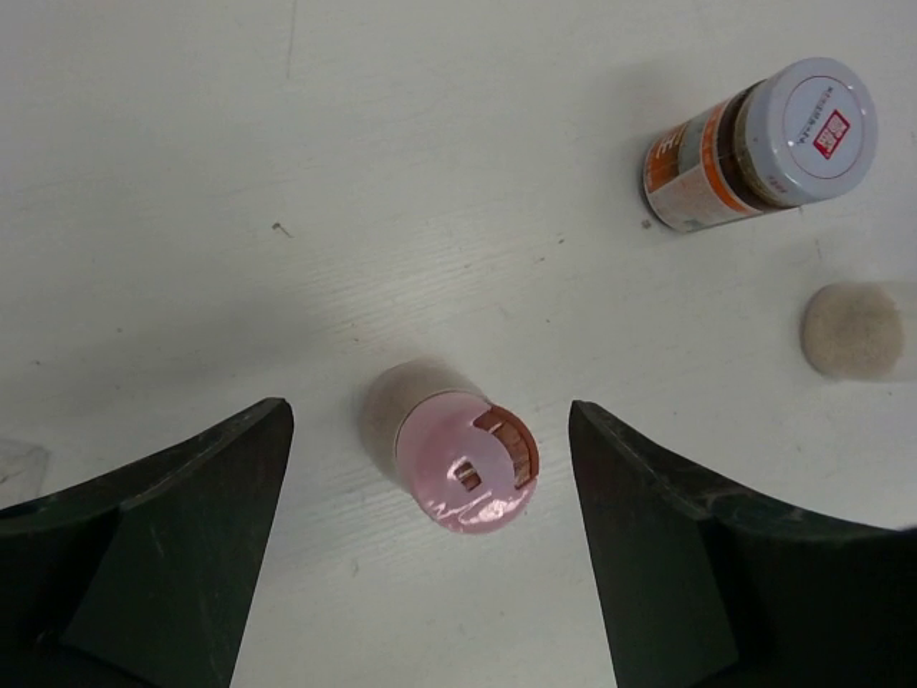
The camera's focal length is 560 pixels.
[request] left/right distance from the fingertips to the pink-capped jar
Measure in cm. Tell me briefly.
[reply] About 0.7 cm right, I think.
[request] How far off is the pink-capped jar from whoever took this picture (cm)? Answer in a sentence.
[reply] It's about 19.5 cm away.
